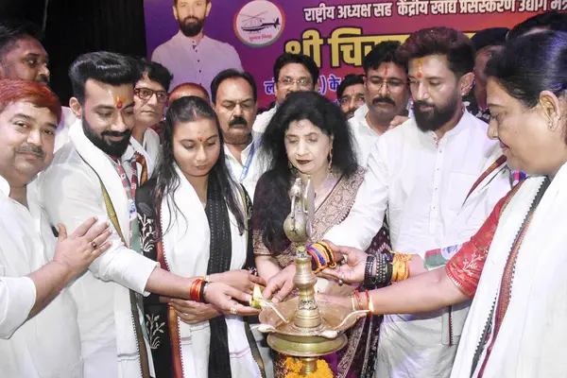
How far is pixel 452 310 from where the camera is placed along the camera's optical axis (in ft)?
10.6

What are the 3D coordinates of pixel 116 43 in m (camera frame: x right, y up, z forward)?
(-1.83, 1.59, 6.76)

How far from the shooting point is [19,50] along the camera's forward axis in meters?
4.00

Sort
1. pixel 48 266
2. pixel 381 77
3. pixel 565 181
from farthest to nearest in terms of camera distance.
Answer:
1. pixel 381 77
2. pixel 48 266
3. pixel 565 181

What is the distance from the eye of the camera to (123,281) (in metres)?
2.77

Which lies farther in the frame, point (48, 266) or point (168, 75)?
point (168, 75)

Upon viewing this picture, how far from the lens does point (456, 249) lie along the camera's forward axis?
2738 millimetres

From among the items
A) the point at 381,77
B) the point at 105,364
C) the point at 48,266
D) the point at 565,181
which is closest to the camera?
the point at 565,181

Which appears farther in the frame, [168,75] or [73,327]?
[168,75]

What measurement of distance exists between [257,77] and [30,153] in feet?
15.4

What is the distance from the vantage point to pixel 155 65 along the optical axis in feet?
16.0

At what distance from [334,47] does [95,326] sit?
188 inches

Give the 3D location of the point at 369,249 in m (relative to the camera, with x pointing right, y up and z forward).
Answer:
(0.48, -0.33, 3.44)

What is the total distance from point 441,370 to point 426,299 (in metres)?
1.14

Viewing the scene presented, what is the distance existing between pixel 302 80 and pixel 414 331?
2287 millimetres

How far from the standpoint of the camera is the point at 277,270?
311 cm

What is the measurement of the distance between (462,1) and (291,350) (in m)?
5.53

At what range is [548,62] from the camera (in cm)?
183

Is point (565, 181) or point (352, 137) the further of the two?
point (352, 137)

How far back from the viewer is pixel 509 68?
1.91m

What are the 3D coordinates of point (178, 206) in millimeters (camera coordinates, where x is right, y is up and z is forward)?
(-505, -84, 2961)

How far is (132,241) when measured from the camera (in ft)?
9.57

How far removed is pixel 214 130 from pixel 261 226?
53 cm
